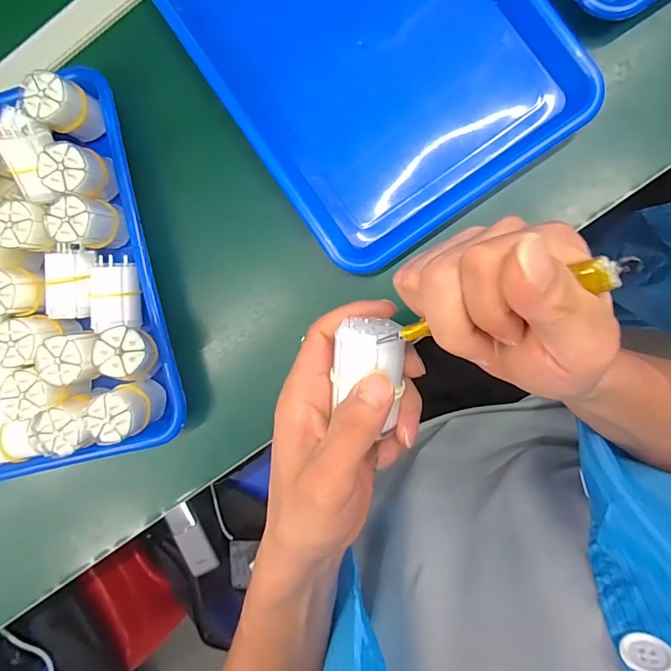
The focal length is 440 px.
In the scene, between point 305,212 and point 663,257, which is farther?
point 663,257

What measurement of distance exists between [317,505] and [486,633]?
120 millimetres

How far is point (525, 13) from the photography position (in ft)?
1.012

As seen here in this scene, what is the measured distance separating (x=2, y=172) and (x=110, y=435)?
23.6 centimetres

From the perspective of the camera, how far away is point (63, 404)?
1.221ft

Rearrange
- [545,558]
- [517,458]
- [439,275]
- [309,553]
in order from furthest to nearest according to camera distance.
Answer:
1. [517,458]
2. [545,558]
3. [309,553]
4. [439,275]

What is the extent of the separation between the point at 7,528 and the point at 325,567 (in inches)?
59.12

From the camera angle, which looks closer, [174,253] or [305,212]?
[305,212]

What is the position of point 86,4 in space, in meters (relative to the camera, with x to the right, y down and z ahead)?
(-0.237, -0.316, 0.379)

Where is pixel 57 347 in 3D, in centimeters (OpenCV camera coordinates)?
(-21.5, 0.5, 35.2)

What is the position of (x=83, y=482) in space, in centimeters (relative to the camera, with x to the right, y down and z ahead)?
(-82.7, 46.0, 155.9)

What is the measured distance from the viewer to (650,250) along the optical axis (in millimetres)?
611

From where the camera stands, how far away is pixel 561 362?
0.176m

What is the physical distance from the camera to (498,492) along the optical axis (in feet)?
1.211

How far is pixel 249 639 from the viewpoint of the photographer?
30.1 cm

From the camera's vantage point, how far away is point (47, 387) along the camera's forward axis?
36.2 cm

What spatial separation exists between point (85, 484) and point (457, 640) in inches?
63.46

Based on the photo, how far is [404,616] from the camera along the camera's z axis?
288 millimetres

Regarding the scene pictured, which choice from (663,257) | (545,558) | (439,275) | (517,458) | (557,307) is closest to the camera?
(557,307)

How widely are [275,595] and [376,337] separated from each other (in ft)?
0.510

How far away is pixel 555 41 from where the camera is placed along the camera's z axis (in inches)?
11.92

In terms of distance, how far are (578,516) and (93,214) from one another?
1.367 ft
